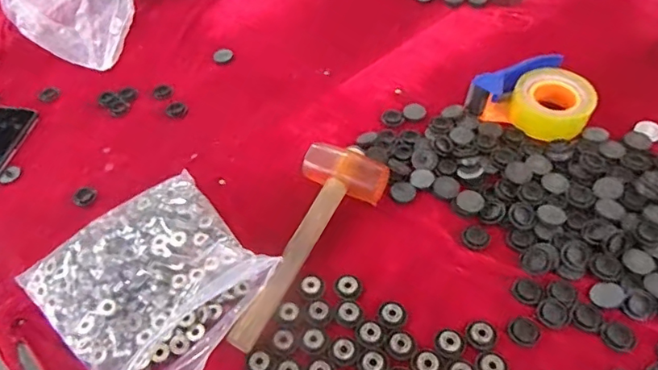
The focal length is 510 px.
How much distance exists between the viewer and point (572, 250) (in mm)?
620

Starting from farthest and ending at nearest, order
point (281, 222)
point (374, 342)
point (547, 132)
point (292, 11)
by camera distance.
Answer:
point (292, 11) > point (547, 132) > point (281, 222) > point (374, 342)

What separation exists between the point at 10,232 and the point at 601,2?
102.6 centimetres

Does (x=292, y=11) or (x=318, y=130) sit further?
(x=292, y=11)

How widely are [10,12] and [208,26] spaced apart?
346 mm

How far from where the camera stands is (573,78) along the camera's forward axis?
74.9cm

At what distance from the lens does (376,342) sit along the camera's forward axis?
0.567 metres

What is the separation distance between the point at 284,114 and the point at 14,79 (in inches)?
19.78

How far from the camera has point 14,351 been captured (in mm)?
583

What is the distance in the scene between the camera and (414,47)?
2.906 feet

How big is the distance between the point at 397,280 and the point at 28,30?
78.8 cm

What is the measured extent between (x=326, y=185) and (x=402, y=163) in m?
0.124

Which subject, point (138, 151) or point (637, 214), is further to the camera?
point (138, 151)

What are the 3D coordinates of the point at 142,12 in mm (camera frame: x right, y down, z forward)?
(-357, -329, 970)

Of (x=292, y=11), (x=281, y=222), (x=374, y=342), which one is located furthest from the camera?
(x=292, y=11)

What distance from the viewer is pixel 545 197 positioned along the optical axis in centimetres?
68.0

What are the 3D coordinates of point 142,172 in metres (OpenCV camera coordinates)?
(-0.276, -0.019, 0.744)

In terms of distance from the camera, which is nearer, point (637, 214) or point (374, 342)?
point (374, 342)

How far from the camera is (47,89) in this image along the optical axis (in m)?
0.862

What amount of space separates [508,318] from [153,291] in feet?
1.340

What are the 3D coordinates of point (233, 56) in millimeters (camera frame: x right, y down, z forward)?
(-168, -225, 898)

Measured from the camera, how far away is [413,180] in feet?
2.308

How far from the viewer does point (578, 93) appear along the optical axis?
0.745m
